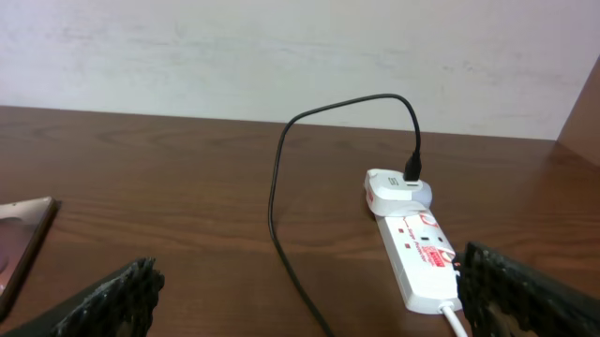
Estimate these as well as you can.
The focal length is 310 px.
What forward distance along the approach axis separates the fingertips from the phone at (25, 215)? about 20.3 cm
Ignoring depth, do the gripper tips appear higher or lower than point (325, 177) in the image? lower
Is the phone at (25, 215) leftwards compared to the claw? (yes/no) yes
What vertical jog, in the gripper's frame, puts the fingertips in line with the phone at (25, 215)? down: 11.4 cm
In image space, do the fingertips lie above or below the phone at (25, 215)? below
